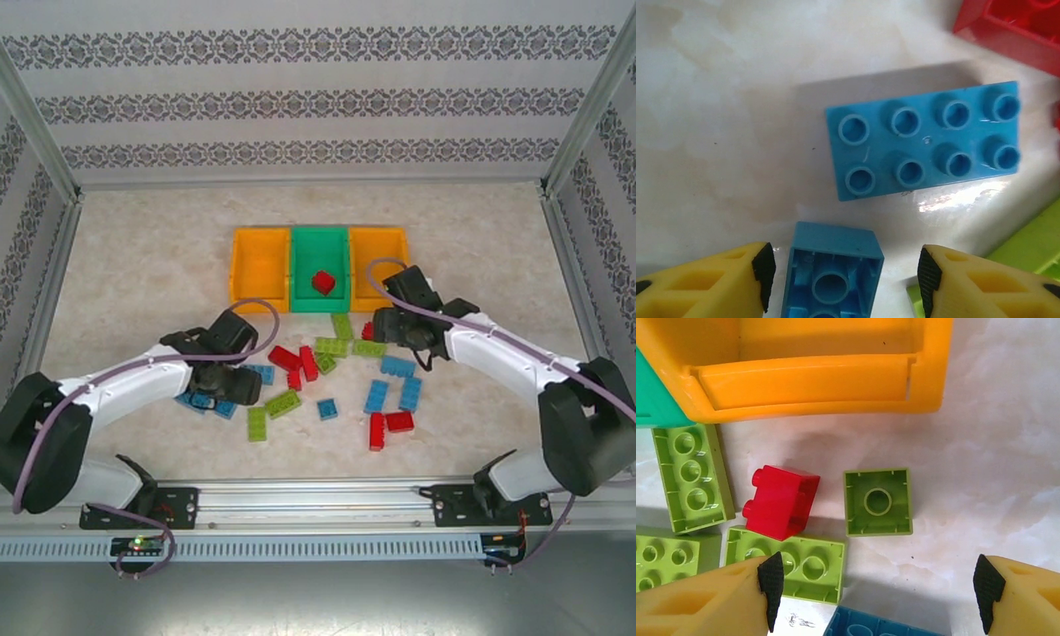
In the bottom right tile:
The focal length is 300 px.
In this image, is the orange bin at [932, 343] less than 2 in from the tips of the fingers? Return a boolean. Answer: False
